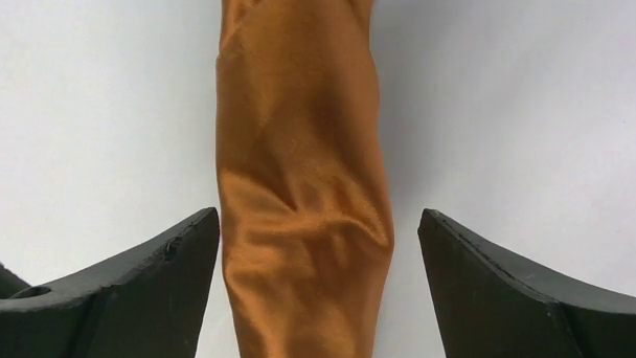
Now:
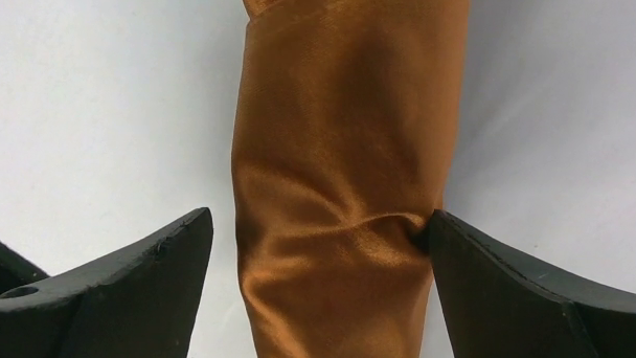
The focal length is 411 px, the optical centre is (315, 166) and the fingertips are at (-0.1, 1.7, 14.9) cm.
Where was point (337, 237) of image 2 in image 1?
[301, 239]
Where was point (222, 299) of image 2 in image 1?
[212, 313]
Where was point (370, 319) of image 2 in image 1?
[332, 313]
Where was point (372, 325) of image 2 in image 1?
[334, 318]
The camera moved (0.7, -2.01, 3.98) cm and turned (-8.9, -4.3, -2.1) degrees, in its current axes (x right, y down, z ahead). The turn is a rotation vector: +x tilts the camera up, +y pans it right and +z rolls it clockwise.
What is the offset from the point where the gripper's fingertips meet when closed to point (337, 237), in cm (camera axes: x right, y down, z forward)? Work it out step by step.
Same point in image 1: (301, 239)
Lens distortion: small
Without the rotation = (301, 239) rotated by (8.9, 4.3, 2.1) degrees = (330, 174)
Shift in y = 174 − 237 = -63 px
Pixels from centre = 174 − 166 = 8 px
Depth = (focal length × move down − pixels from centre × move ahead) / shift = (411 × (-2.01) − 8 × 3.98) / (-63) = (-826.11 − 31.84) / (-63) = -857.95 / (-63) = 13.6 cm
Right of the camera = (x − centre x) × depth / focal length = (337 − 315) × 13.6 / 411 = 0.7 cm
Down from the camera = (y − centre y) × depth / focal length = (237 − 166) × 13.6 / 411 = 2.3 cm
From the fingertips = (right, down, depth) − fingertips = (0.7, 2.3, 13.6) − (-0.1, 1.7, 14.9) = (0.8, 0.6, -1.3) cm
Between the fingers? yes
